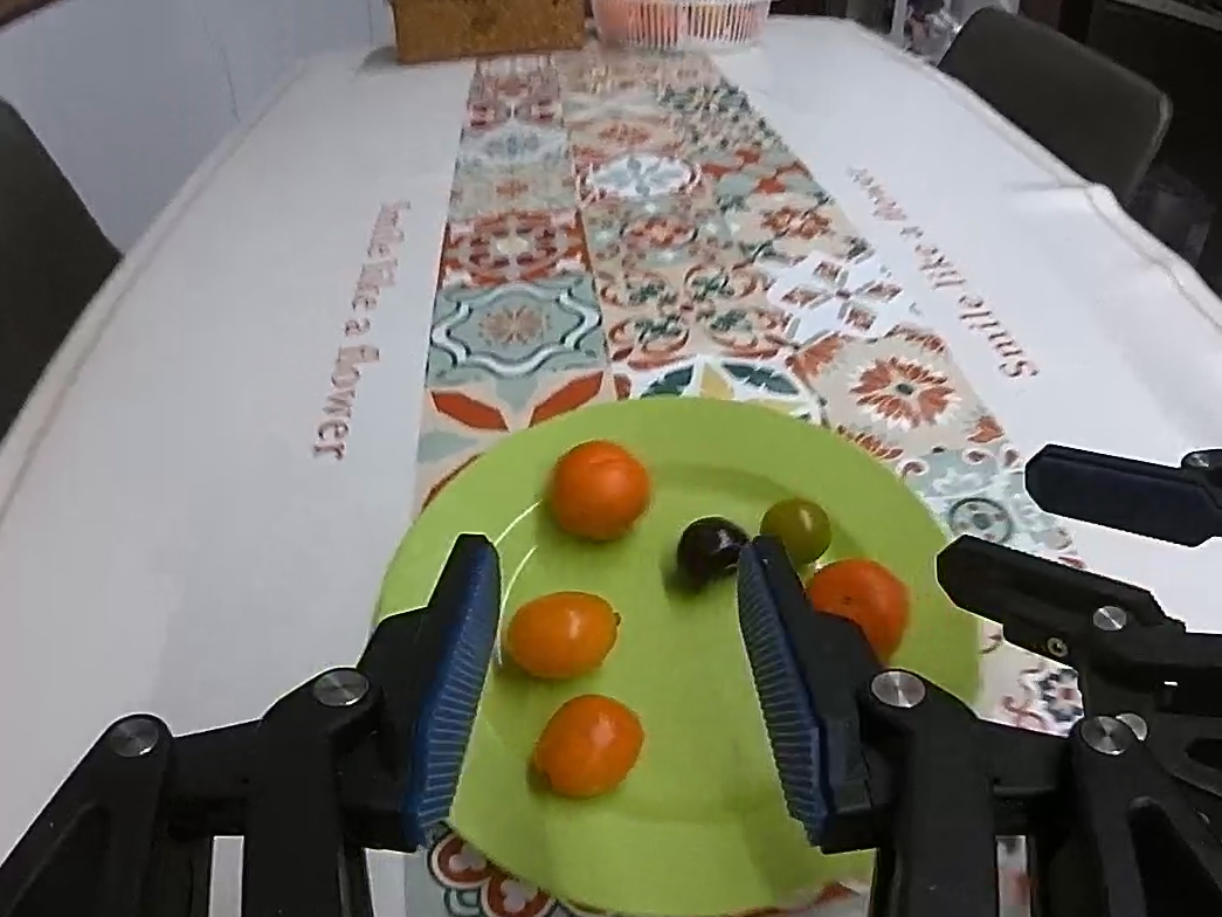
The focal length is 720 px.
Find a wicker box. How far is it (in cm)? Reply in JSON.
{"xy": [489, 14], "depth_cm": 84.0}
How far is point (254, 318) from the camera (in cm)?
42.7
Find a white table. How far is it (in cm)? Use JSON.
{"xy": [183, 467], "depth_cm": 32.7}
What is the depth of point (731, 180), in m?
0.554
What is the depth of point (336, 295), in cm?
44.5
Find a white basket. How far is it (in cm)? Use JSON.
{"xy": [683, 4], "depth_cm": 79.3}
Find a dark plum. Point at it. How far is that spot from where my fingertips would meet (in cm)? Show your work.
Where the fingertips would meet: at (617, 558), depth ≈ 13.1 cm
Dark plum: at (706, 551), depth ≈ 25.9 cm
Ahead = object depth - fingertip depth = 25.9 - 13.1 = 12.8 cm
Right of the fingertips ≈ 3.3 cm
Down from the fingertips ≈ 3.2 cm
Total distance = √(ahead² + right² + down²) = √(12.8² + 3.3² + 3.2²) = 13.6 cm
